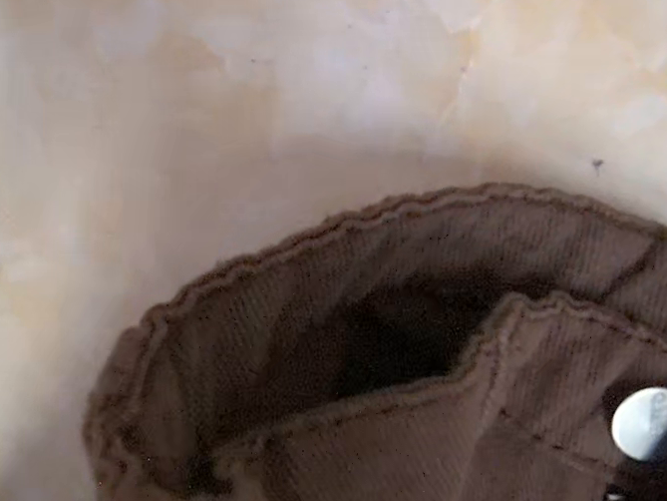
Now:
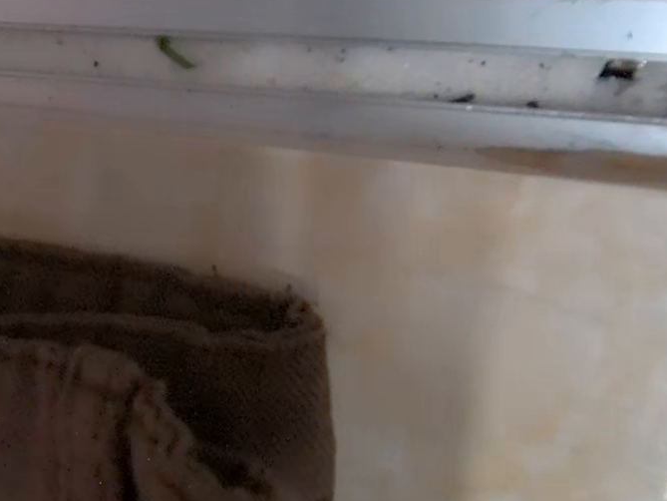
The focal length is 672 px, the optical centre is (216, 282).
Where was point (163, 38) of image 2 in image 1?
out of view
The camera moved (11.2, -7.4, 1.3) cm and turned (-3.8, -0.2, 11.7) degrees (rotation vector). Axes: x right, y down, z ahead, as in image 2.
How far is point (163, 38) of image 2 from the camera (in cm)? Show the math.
Match in image 1: out of view, so can't triangulate
Estimated depth: about 13.7 cm
